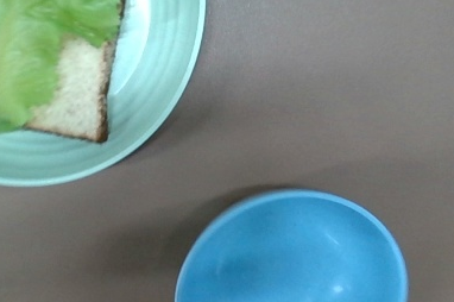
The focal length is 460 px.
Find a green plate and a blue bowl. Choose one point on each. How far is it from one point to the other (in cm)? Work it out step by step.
Green plate: pixel (163, 21), depth ≈ 25.1 cm
Blue bowl: pixel (292, 287), depth ≈ 30.5 cm
Difference in the image plane ≈ 17.3 cm
Depth difference = 30.5 − 25.1 = 5.4 cm
Straight-line distance = √(difference in the image plane² + depth difference²) = √(17.3² + 5.4²) = 18.1 cm
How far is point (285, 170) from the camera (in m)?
0.294
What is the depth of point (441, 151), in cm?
29.8
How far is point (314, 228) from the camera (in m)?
0.284
